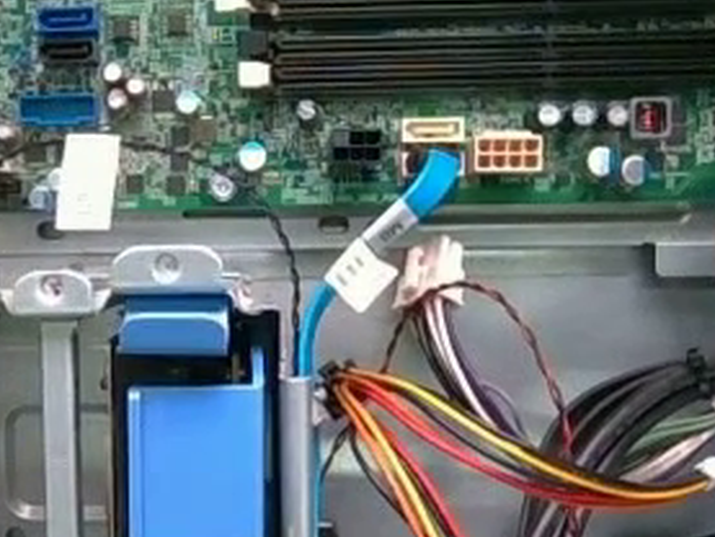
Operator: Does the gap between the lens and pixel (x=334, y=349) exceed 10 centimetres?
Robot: Yes.
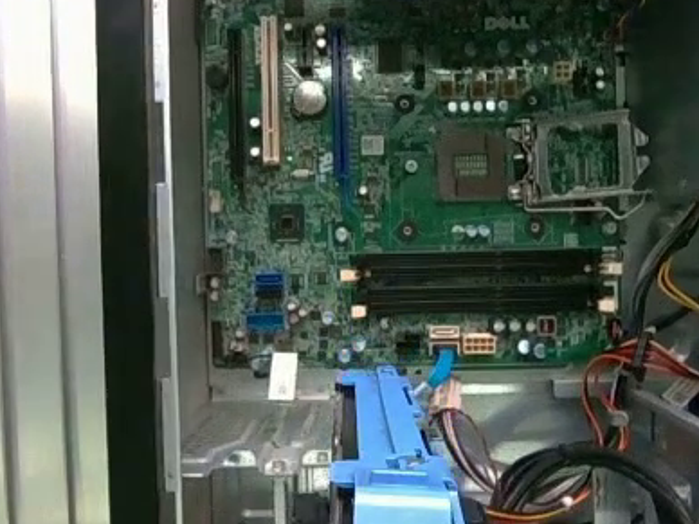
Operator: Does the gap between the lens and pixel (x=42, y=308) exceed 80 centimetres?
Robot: No.
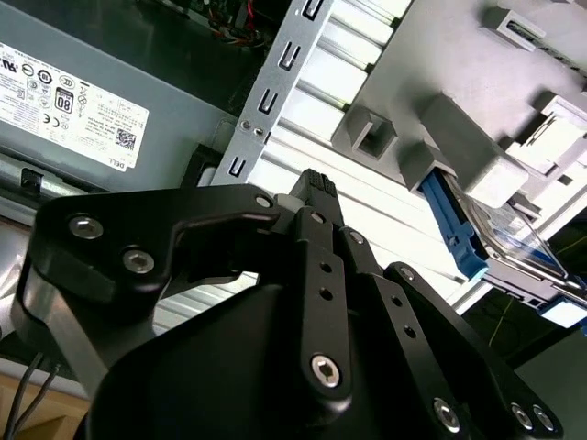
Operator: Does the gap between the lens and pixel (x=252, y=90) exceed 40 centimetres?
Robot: No.
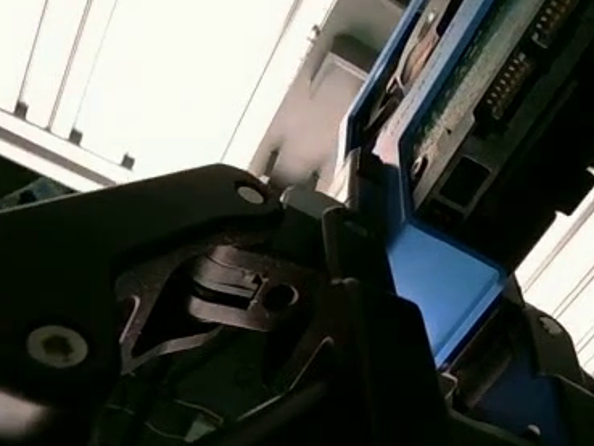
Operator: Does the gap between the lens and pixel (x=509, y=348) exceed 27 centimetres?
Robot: No.
